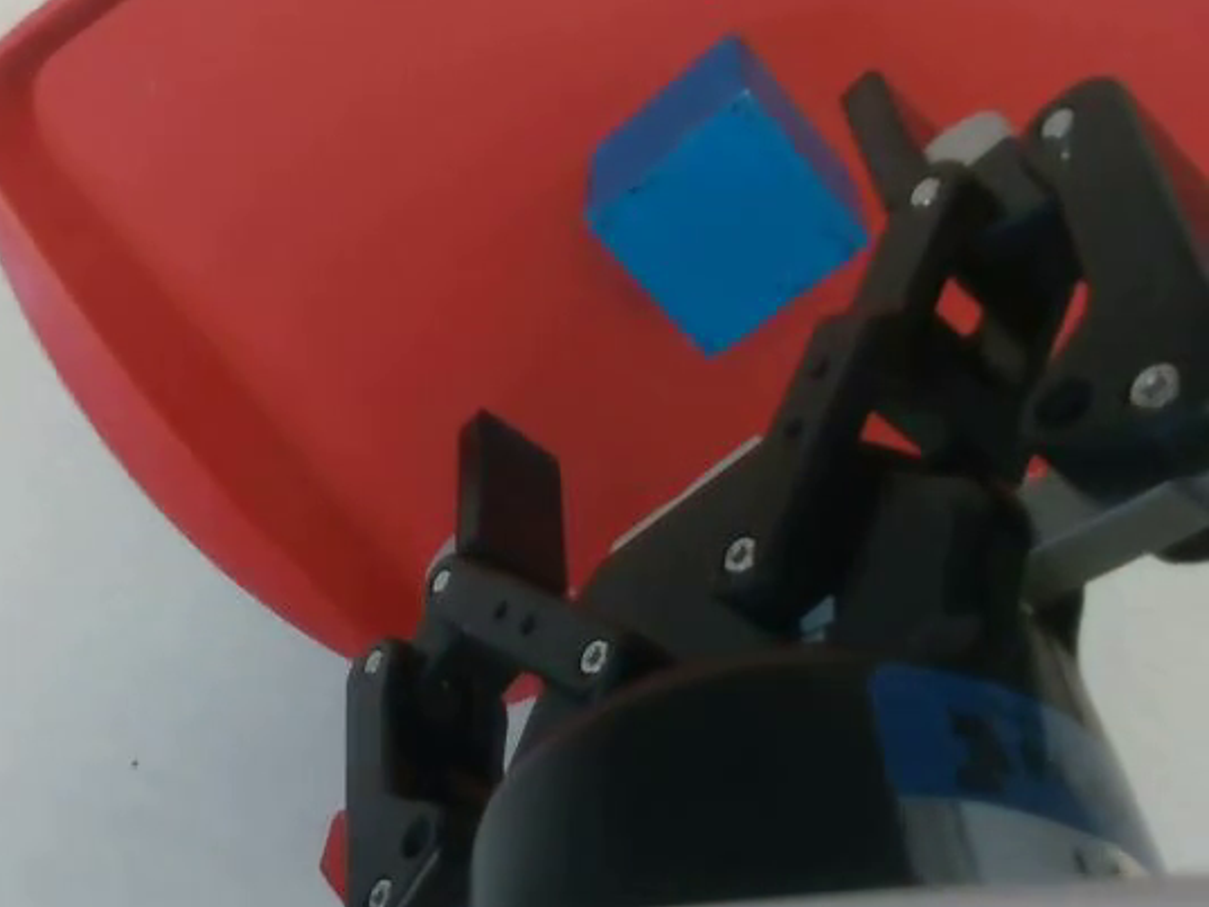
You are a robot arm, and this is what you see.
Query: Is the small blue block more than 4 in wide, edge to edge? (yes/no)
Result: no
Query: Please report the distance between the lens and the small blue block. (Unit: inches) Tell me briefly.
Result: I'd estimate 12.9 in.
